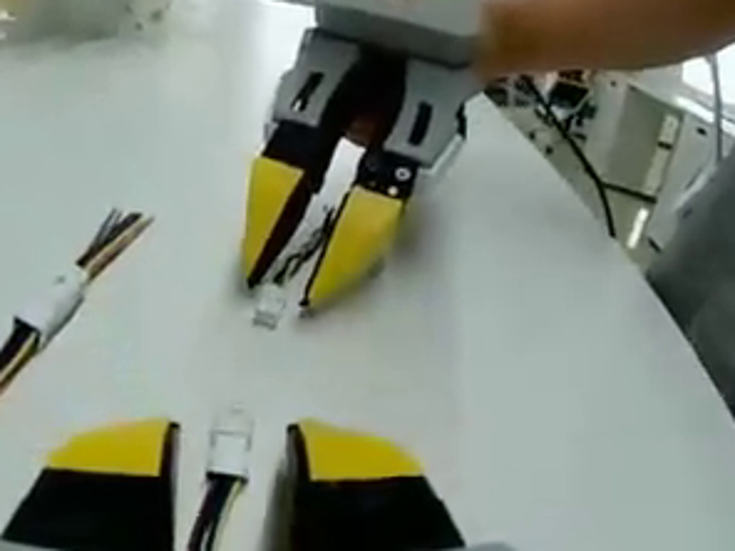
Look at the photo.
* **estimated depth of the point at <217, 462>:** 0.125 m
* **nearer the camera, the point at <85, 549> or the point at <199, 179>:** the point at <85, 549>
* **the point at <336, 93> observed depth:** 0.222 m
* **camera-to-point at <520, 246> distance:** 0.292 m
